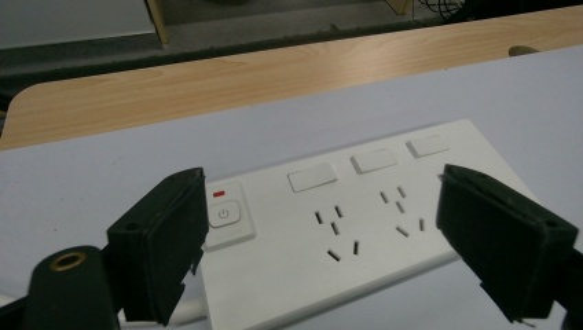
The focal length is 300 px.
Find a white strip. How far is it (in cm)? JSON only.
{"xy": [358, 220], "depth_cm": 17.7}
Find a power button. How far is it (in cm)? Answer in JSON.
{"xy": [224, 213], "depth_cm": 17.1}
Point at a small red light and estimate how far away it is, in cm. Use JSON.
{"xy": [220, 193], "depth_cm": 17.8}
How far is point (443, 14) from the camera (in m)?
1.620
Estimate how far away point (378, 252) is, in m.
0.167
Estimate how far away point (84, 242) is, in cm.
18.3
